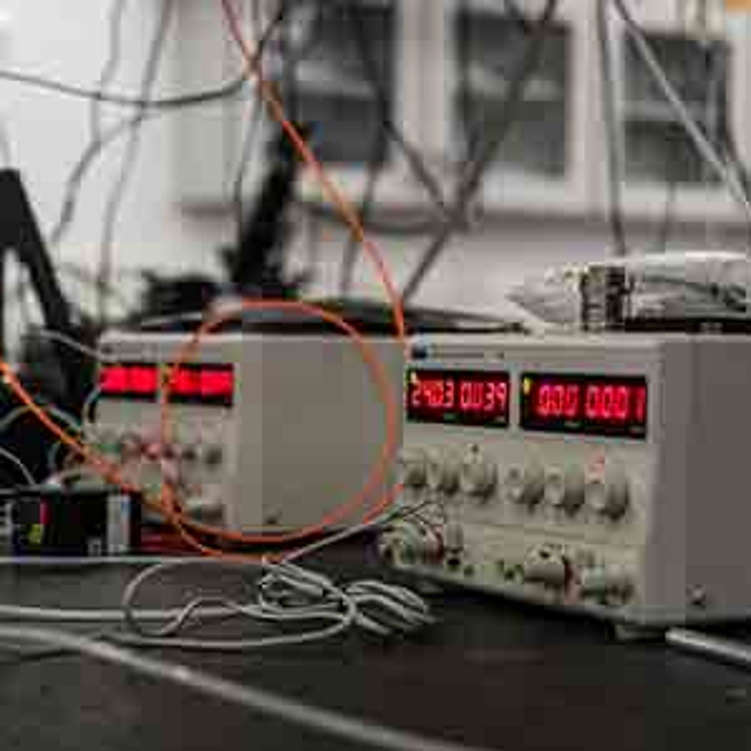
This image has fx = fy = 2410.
Input: Is pixel (593, 515) less than 1 meter from the camera?
Output: no
Input: is the black electronics box at (79, 522) further away than 3.6 meters from cam
Output: no
Input: Next, the distance between pixel (593, 515) and the black electronics box at (79, 522). Report lengths in metres. Answer in a sentence.
Output: The distance from pixel (593, 515) to the black electronics box at (79, 522) is 0.53 meters.
